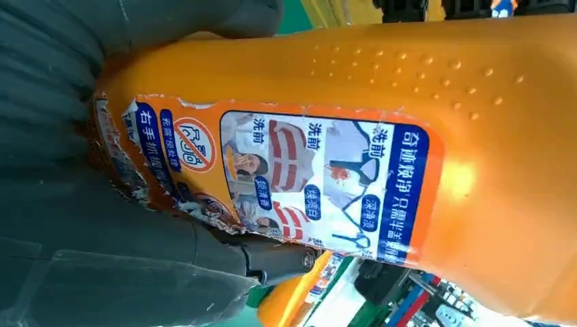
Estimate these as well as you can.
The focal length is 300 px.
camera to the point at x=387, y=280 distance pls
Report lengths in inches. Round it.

Close to 32 inches.

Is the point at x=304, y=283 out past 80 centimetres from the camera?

Nope

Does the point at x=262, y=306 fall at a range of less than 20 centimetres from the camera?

Nope

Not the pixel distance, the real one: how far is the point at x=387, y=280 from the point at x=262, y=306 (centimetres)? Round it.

Around 49 centimetres, point to point.

